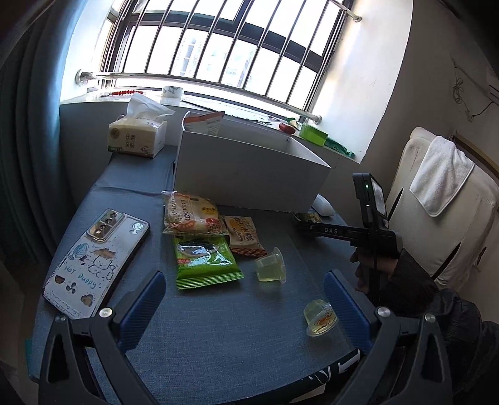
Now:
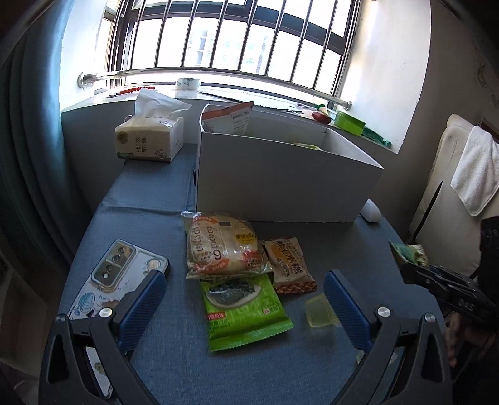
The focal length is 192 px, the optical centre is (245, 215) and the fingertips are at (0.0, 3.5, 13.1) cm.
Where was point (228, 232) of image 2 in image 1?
[196, 205]
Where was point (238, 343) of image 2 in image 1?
[199, 284]
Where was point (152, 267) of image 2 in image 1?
[137, 228]
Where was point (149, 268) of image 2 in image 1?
[134, 228]
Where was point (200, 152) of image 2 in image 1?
[180, 146]
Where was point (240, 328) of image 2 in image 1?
[202, 272]
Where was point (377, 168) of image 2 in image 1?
[326, 167]
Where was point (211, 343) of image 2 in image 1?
[178, 282]
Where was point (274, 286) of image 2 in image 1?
[230, 246]
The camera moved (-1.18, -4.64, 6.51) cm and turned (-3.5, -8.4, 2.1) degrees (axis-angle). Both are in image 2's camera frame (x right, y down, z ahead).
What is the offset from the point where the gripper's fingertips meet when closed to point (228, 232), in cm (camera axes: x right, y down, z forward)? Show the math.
In image 1: (196, 205)
Lens distortion: small
With the camera's turn undone = (196, 205) rotated by (3.5, 8.4, -2.1) degrees = (224, 195)
Parallax in y = 195 - 232 = -37 px
Pixels from centre = 195 - 215 = -20 px
Depth = (focal length × move down - pixels from centre × move ahead) / parallax = (192 × (-4.64) - (-20) × 6.51) / (-37) = (-890.88 - (-130.2)) / (-37) = -760.68 / (-37) = 20.6 cm
Right of the camera = (x - centre x) × depth / focal length = (228 - 245) × 20.6 / 192 = -1.8 cm
Down from the camera = (y - centre y) × depth / focal length = (232 - 215) × 20.6 / 192 = 1.8 cm
From the fingertips = (right, down, depth) - fingertips = (-1.8, 1.8, 20.6) - (0.0, 3.5, 13.1) = (-1.8, -1.7, 7.5) cm
Between the fingers? no
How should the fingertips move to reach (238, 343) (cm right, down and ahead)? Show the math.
In image 1: (199, 284)
Lens distortion: too large to triangulate
Estimated depth ≈ 13.9 cm
Right of the camera ≈ -0.6 cm
Down from the camera ≈ 10.9 cm
From the fingertips = (right, down, depth) - fingertips = (-0.6, 10.9, 13.9) - (0.0, 3.5, 13.1) = (-0.6, 7.4, 0.8) cm
Between the fingers? no
